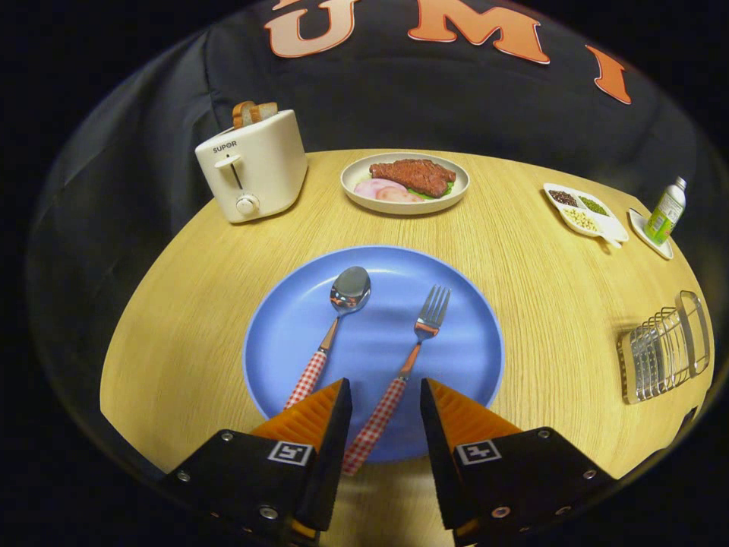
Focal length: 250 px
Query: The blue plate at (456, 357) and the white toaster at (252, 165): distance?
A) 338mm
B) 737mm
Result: A)
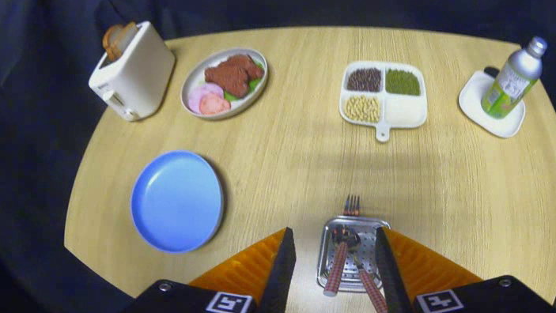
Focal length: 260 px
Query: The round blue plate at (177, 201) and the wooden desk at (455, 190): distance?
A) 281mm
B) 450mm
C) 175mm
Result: B)
